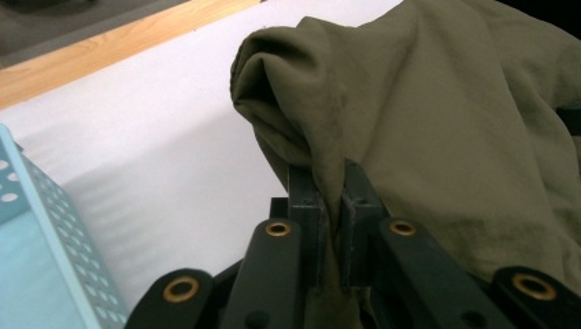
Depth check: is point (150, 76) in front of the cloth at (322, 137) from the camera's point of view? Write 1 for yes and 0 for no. 0
